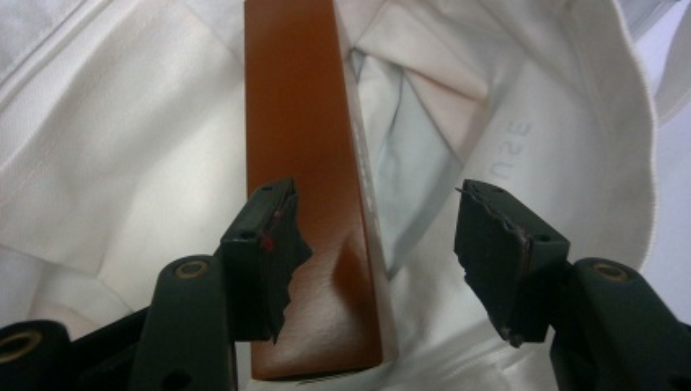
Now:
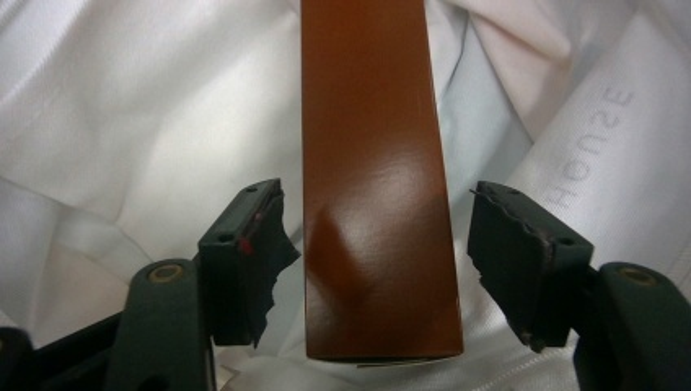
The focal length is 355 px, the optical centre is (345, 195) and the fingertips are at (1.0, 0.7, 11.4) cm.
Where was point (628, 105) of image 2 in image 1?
[527, 134]
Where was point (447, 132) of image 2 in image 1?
[392, 170]
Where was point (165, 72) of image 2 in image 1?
[137, 140]
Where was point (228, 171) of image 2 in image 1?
[197, 222]
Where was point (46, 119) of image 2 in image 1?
[30, 188]
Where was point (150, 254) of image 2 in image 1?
[130, 304]
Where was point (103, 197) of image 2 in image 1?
[84, 253]
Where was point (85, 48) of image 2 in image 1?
[69, 121]
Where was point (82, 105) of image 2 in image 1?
[63, 172]
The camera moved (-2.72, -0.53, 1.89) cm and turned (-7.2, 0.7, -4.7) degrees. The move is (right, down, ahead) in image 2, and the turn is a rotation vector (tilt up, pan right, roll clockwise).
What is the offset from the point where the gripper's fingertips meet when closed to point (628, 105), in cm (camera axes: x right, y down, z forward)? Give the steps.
Match in image 1: (527, 134)
Lens distortion: small
With the camera's turn undone = (527, 134) rotated by (7.2, -0.7, 4.7) degrees = (533, 103)
Shift in x = 533 - 628 = -95 px
Pixels from centre = 533 - 345 = 188 px
Depth = (focal length * move right - pixels from centre * move ahead) / shift = (355 * (-2.72) - 188 * 1.89) / (-95) = (-965.6 - 355.32) / (-95) = -1320.92 / (-95) = 13.9 cm
Right of the camera = (x - centre x) * depth / focal length = (628 - 345) * 13.9 / 355 = 11.1 cm
Down from the camera = (y - centre y) * depth / focal length = (105 - 195) * 13.9 / 355 = -3.5 cm
From the fingertips = (right, down, depth) - fingertips = (11.1, -3.5, 13.9) - (1.0, 0.7, 11.4) = (10.1, -4.2, 2.5) cm
Would closing now pinch that exact spot? no
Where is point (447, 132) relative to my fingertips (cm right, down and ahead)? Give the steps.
Match in image 1: (392, 170)
Lens distortion: small
With the camera's turn undone = (392, 170) rotated by (7.2, -0.7, 4.7) degrees = (392, 129)
Shift in x = 392 - 447 = -55 px
Pixels from centre = 392 - 345 = 47 px
Depth = (focal length * move right - pixels from centre * move ahead) / shift = (355 * (-2.72) - 47 * 1.89) / (-55) = (-965.6 - 88.83) / (-55) = -1054.43 / (-55) = 19.2 cm
Right of the camera = (x - centre x) * depth / focal length = (447 - 345) * 19.2 / 355 = 5.5 cm
Down from the camera = (y - centre y) * depth / focal length = (132 - 195) * 19.2 / 355 = -3.4 cm
From the fingertips = (right, down, depth) - fingertips = (5.5, -3.4, 19.2) - (1.0, 0.7, 11.4) = (4.5, -4.1, 7.8) cm
Would closing now pinch that exact spot? no
